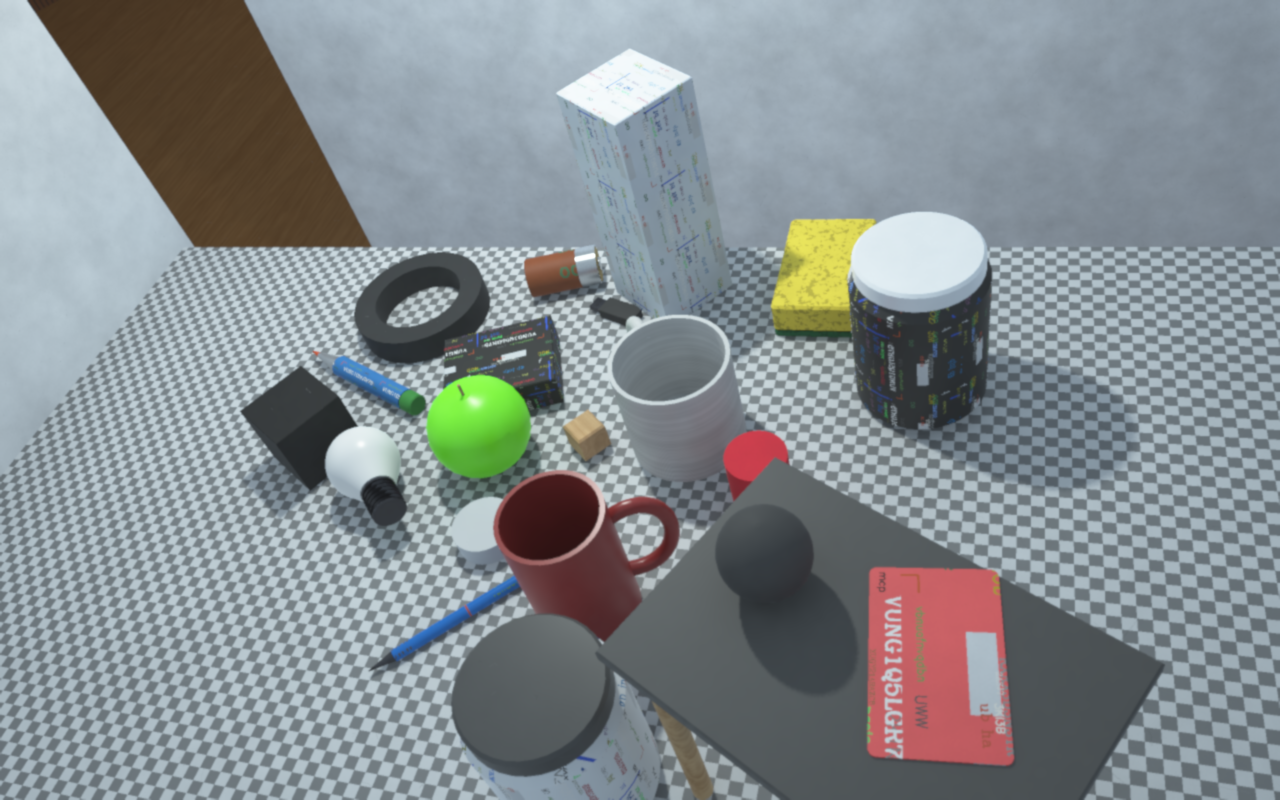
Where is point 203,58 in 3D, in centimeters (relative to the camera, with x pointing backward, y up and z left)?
(-288.0, 96.7, 123.6)

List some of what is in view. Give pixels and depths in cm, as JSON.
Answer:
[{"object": "marker", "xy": [374, 383], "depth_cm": 81.7}, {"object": "cap", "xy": [477, 531], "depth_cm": 69.3}]

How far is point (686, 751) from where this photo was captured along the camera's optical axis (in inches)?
20.06

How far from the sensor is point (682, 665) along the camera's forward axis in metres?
0.440

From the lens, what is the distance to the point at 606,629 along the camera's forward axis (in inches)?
24.27

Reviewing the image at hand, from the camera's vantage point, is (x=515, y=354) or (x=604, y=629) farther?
(x=515, y=354)

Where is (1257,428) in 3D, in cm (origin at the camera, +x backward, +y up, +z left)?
(-63.6, -1.8, -38.6)

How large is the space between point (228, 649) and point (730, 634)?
40.9 cm

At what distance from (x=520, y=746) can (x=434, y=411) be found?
0.975 ft

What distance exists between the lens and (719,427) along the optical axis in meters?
0.677

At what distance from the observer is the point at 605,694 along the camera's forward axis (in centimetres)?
48.5

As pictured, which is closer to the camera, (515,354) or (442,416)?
(442,416)

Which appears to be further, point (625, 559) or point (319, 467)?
point (319, 467)

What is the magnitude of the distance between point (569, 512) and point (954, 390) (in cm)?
26.0

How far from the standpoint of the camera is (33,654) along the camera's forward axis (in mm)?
725

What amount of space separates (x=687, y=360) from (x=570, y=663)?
0.939 ft

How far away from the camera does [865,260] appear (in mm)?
632

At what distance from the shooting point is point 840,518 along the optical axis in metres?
0.473
